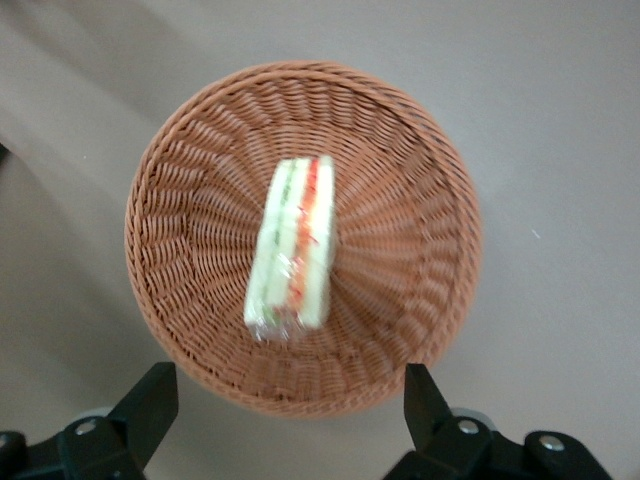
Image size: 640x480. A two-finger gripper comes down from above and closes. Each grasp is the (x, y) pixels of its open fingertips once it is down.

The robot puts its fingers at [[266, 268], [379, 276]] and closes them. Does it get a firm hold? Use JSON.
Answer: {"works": false, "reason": "finger_hits_object"}

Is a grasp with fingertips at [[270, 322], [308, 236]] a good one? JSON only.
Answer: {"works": false, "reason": "finger_hits_object"}

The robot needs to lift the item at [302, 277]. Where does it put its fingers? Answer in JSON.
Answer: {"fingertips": [[241, 278], [337, 282]]}

